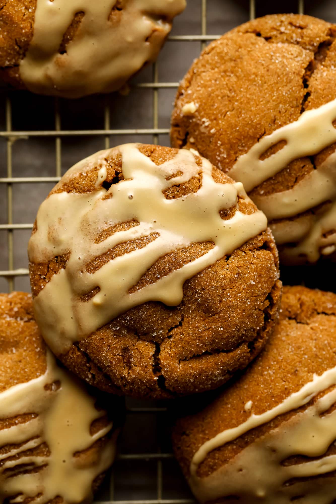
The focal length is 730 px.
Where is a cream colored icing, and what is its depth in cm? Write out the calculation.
Position in the image: (135, 263)
Edges: (34, 299), (239, 182)
Size in pixels = √((239 − 34)² + (299 − 182)²) = 236 px
Real size ≈ 7.2 cm
Depth = focal length × real size ÷ size in pixels = 730 × 7.2 ÷ 236 = 22.3 cm
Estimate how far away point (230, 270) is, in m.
0.223
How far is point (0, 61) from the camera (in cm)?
25.1
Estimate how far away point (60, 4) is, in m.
0.243
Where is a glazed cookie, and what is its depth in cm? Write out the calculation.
Position in the image: (153, 272)
Edges: (66, 174), (235, 369)
Size in pixels = √((235 − 66)² + (369 − 174)²) = 258 px
Real size ≈ 7.9 cm
Depth = focal length × real size ÷ size in pixels = 730 × 7.9 ÷ 258 = 22.4 cm
